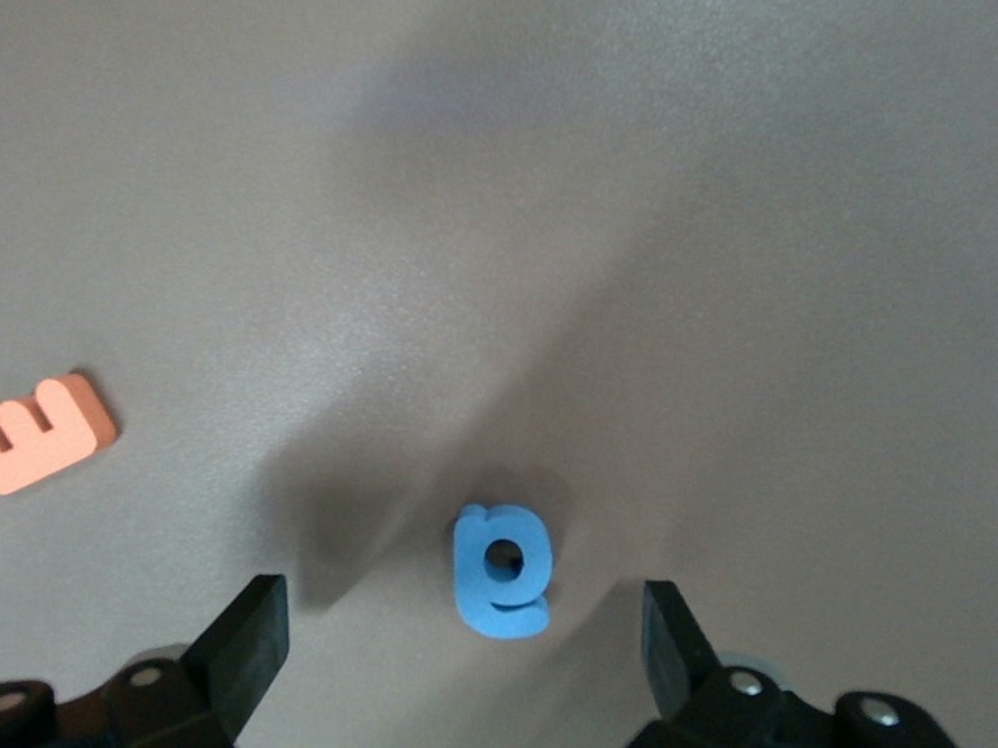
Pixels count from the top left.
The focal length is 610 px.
**Trimming a strip off just one side edge, which side, right or left, would you crop to cut out the blue letter at pixel (501,600) but keep the orange letter at pixel (53,429)?
A) left
B) right**
B

**For the orange letter at pixel (53,429) to have a larger x coordinate than the blue letter at pixel (501,600), which way must the x-axis increase across the image: right or left?
A) right
B) left**
B

**If a printer prints this photo starting from its bottom edge, which of the orange letter at pixel (53,429) or the blue letter at pixel (501,600) gets printed first?
A) the blue letter
B) the orange letter**
A

